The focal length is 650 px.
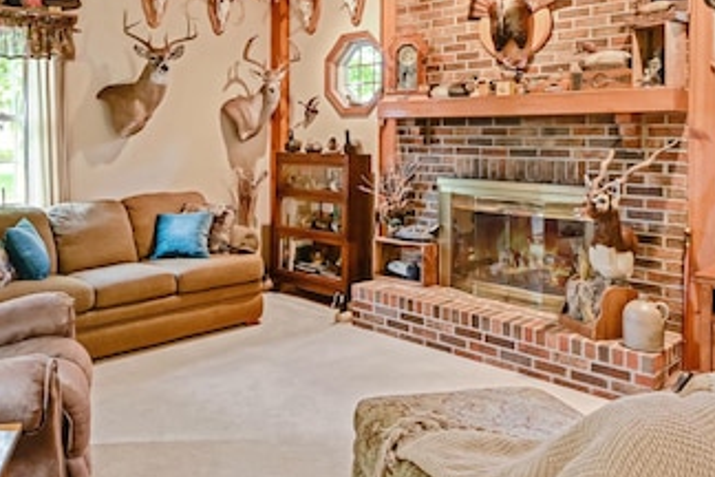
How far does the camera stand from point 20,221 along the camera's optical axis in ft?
12.6

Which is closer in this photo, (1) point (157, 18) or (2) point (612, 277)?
(2) point (612, 277)

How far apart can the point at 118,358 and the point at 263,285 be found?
1.34m

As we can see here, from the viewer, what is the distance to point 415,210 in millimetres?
5008

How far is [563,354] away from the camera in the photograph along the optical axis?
3.89 m

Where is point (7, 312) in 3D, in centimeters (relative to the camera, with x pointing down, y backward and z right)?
(31, -262, -146)

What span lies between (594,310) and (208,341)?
2.37 metres

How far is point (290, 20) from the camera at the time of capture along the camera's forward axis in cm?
584

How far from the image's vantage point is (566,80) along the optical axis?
4.09 metres

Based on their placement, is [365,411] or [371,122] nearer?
[365,411]

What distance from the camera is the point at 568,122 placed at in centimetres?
420

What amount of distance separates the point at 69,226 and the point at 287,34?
2.81m

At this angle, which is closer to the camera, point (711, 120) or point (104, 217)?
point (711, 120)

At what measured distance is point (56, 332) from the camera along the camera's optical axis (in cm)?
271

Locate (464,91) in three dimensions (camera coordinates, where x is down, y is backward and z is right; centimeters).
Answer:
(-101, -446, 71)

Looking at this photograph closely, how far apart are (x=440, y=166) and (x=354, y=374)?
68.6 inches

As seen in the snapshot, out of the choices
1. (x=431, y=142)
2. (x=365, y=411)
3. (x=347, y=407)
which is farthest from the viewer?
(x=431, y=142)

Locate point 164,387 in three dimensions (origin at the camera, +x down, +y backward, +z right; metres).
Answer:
(0.79, -3.52, -1.05)

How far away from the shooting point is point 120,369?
3.75m

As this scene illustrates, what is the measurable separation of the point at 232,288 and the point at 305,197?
49.6 inches

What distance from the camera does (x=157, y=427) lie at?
3.05 meters

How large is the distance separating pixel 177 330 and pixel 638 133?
10.1 feet

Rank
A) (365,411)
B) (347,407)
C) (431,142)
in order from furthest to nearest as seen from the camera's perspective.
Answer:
(431,142) → (347,407) → (365,411)
